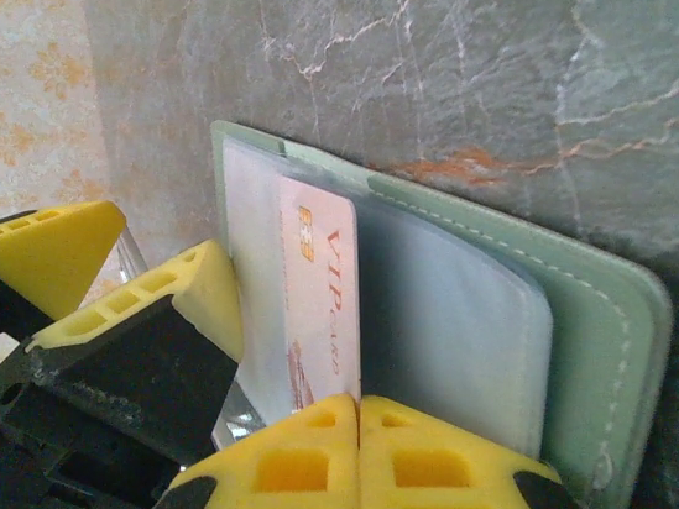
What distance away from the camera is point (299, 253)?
11.9cm

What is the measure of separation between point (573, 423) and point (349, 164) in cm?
6.6

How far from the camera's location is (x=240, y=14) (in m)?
0.147

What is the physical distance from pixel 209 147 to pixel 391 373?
0.448 feet

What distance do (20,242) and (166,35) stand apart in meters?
0.116

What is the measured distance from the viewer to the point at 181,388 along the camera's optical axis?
0.145 meters

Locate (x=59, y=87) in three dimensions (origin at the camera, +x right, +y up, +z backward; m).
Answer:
(-0.310, 0.187, -0.539)

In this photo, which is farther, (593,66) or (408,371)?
(408,371)

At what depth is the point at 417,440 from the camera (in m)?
0.073

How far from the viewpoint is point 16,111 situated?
1.737 feet

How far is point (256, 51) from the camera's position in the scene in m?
0.141

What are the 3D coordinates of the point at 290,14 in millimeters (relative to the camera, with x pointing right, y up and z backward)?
(-12, 60, -119)

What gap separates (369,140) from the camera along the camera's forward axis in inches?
3.96

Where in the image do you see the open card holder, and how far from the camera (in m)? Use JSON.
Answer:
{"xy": [579, 314], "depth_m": 0.063}

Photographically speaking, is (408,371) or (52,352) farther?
(52,352)

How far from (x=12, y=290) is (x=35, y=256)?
1.7 centimetres

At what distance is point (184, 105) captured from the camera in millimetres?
223

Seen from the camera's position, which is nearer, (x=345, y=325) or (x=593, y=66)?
(x=593, y=66)
